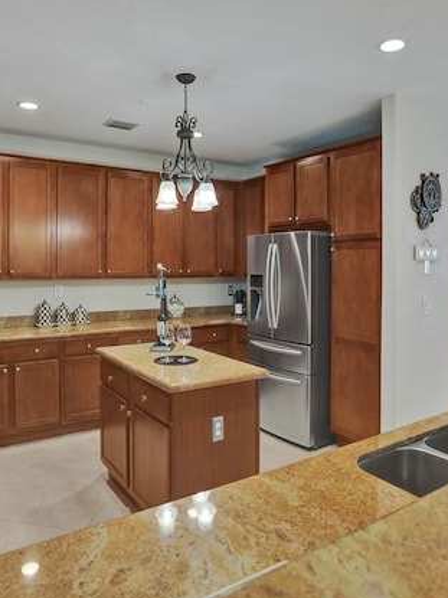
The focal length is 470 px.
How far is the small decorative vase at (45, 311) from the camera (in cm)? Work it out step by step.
Edge pixels: (44, 299), (44, 327)
True span ≈ 27.1 cm
Span in pixels = 327 − 299 = 28 px
Depth = focal length × true span / span in pixels = 470 × 27.1 / 28 = 454.9 cm
